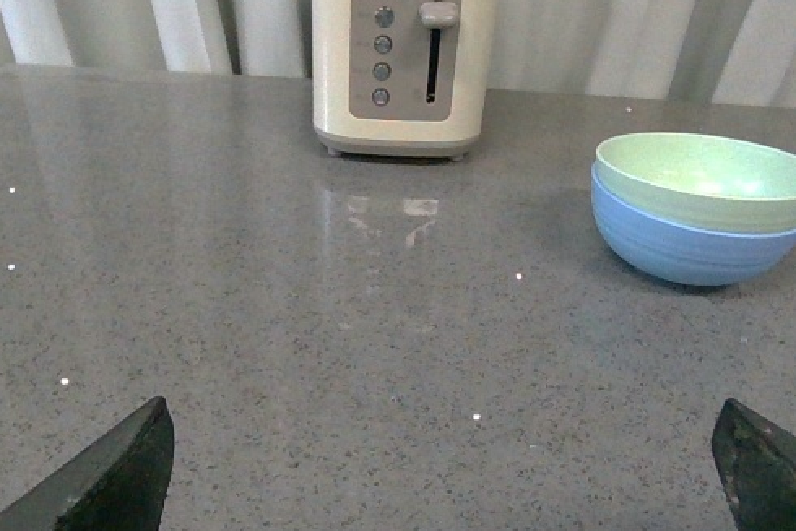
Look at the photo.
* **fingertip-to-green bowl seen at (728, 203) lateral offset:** 7.4 inches to the right
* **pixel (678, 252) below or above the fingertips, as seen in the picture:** above
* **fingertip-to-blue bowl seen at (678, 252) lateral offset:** 6.7 inches to the right
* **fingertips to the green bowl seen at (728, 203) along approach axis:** 10.1 inches
